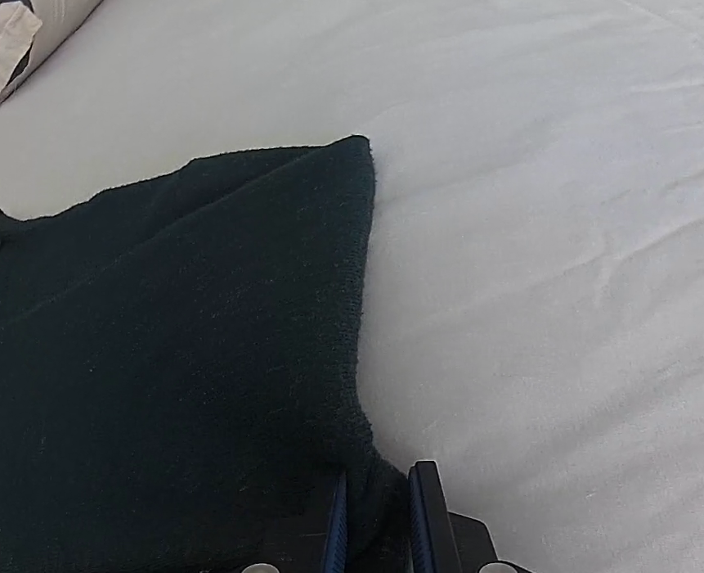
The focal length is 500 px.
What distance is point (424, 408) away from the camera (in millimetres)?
160

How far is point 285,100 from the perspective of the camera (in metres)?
0.326

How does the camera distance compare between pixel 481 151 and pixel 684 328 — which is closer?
pixel 684 328

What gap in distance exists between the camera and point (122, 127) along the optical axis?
15.35 inches

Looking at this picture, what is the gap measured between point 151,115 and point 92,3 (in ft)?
2.017

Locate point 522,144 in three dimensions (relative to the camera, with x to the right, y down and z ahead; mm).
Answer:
(84, -73, 238)

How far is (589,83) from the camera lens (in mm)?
262

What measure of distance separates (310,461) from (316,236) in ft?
0.281

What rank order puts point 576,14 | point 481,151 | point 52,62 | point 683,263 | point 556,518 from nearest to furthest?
point 556,518
point 683,263
point 481,151
point 576,14
point 52,62

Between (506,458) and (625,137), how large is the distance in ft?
0.583

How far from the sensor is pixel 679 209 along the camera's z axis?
0.184 metres

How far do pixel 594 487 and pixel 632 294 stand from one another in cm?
7.5

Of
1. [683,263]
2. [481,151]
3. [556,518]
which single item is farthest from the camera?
[481,151]

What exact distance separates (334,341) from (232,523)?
63 millimetres

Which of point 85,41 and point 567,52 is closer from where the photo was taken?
point 567,52

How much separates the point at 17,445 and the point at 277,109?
9.91 inches

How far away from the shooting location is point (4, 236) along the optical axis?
284 millimetres

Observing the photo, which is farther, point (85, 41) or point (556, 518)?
point (85, 41)

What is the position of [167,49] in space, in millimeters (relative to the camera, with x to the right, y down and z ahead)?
(-210, -273, 507)

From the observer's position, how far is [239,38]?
452mm

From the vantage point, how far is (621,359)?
0.153 metres

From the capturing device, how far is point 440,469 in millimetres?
145

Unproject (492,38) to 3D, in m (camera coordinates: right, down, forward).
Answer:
(0.096, -0.179, 0.323)
